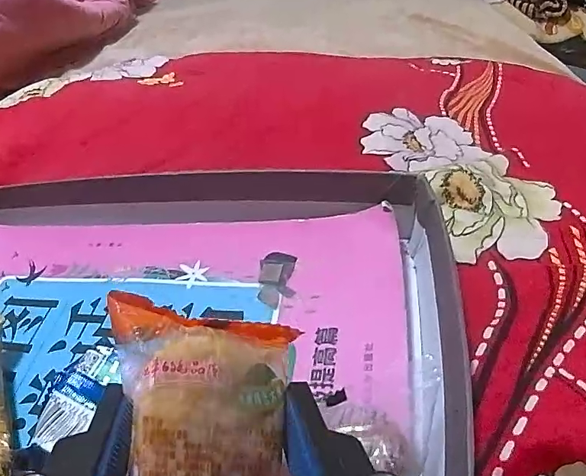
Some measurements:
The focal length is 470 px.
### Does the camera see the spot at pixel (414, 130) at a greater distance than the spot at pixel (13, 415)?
Yes

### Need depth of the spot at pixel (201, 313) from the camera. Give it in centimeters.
21 cm

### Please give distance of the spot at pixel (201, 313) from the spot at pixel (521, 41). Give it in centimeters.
70 cm

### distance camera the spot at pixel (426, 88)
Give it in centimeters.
43 cm

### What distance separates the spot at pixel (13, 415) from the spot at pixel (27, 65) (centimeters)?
75 cm

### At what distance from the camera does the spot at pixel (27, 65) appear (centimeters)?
70 cm

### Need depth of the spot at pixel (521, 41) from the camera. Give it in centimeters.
64 cm

